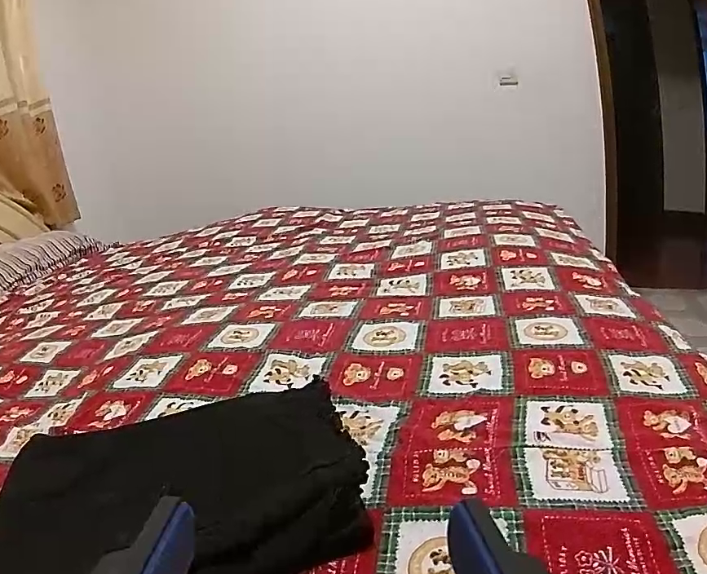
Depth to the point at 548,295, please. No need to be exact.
2 ft
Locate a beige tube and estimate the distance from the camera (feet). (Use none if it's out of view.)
none
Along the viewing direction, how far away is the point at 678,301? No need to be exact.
7 ft
